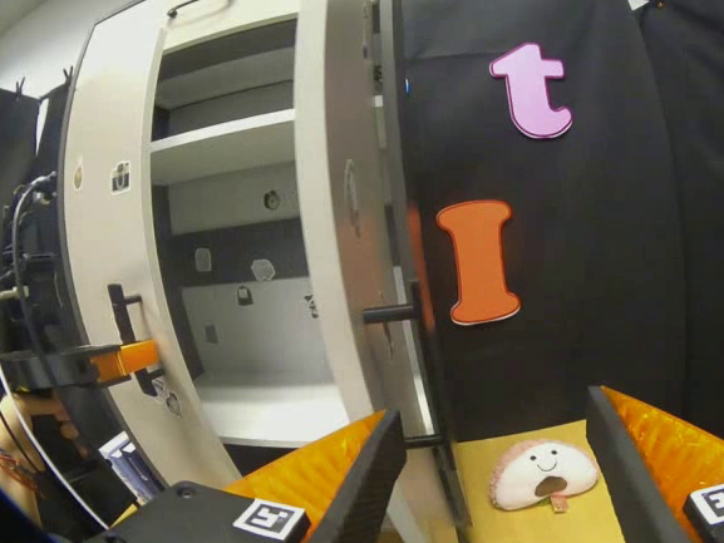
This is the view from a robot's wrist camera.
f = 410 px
the surface at x=495, y=59 depth from viewpoint:
0.728 metres
the surface at x=496, y=267-the surface at x=367, y=316 closer to camera:
The surface at x=367, y=316
measured depth of the surface at x=620, y=6:
0.664 metres
